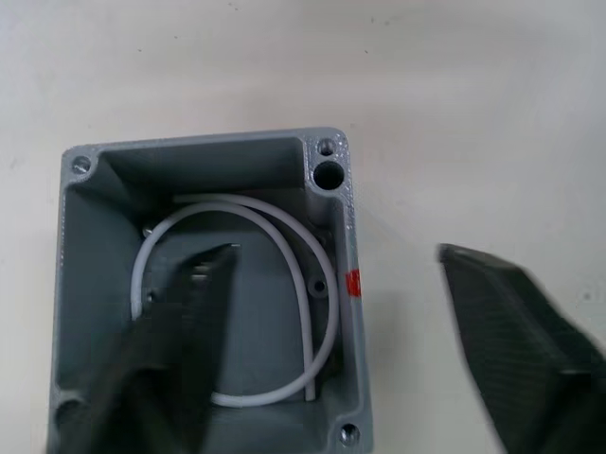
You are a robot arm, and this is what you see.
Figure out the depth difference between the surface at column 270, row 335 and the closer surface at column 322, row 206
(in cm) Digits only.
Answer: 2.3
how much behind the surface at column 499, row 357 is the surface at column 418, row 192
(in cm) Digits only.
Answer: 6.1
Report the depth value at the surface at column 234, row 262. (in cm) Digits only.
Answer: 9.7
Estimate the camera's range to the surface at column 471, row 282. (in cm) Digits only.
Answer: 8.0
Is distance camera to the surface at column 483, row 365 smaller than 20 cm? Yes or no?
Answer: Yes.
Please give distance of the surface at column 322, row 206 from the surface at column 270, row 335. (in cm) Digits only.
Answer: 4.8
